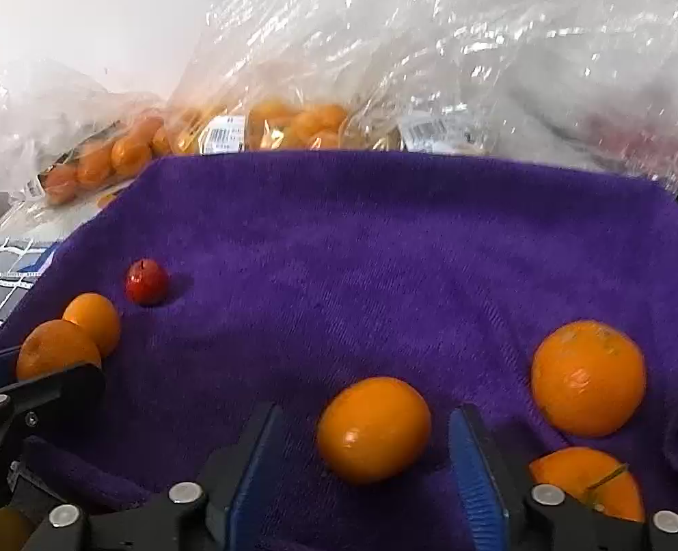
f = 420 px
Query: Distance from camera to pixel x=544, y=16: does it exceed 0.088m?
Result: yep
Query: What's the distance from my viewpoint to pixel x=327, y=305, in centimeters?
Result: 18.9cm, roughly.
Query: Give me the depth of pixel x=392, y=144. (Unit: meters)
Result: It's roughly 0.251m from the lens.
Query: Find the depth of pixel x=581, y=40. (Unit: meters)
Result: About 0.168m from the camera.
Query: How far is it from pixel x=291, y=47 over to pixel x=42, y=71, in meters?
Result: Looks like 0.217m.
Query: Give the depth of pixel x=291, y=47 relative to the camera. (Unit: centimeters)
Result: Close to 28.5cm.
